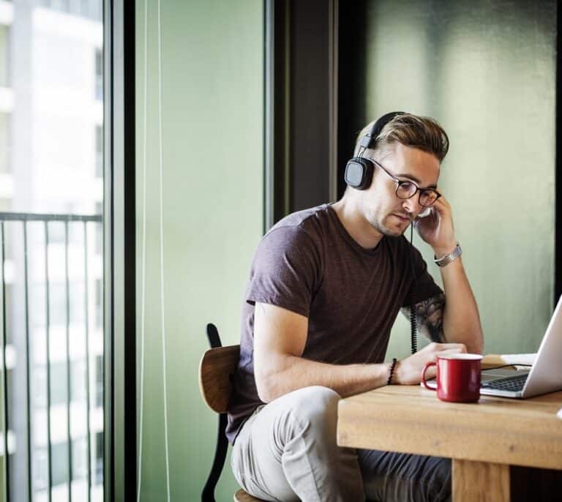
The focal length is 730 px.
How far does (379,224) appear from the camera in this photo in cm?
183

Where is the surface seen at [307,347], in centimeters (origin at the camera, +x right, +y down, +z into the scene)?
(7, 24, 178)

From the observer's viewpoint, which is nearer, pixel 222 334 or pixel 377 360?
pixel 377 360

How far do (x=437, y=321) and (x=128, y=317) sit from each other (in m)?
0.86

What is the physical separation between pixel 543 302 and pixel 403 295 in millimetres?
1047

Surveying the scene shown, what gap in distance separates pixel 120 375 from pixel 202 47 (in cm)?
114

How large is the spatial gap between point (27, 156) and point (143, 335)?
63cm

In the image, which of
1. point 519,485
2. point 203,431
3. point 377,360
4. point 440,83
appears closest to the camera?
point 519,485

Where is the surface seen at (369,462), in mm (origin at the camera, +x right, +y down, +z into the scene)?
(183, 437, 1508)

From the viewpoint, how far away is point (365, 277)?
1.85 meters

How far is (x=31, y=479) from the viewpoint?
76.2 inches

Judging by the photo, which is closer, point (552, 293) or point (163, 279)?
point (163, 279)

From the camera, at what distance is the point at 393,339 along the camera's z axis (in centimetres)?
306

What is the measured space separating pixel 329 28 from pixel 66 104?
139 centimetres

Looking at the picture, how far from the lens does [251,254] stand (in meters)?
2.76

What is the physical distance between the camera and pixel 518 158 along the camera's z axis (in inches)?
111

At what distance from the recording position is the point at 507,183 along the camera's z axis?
2838mm

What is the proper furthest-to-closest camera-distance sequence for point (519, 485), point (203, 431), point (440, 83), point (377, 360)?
point (440, 83) > point (203, 431) > point (377, 360) > point (519, 485)

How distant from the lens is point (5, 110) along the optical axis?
177cm

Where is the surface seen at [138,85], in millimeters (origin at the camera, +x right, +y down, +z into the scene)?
(-409, -474, 2102)

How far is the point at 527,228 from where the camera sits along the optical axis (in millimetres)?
2803

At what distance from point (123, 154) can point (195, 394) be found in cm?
87
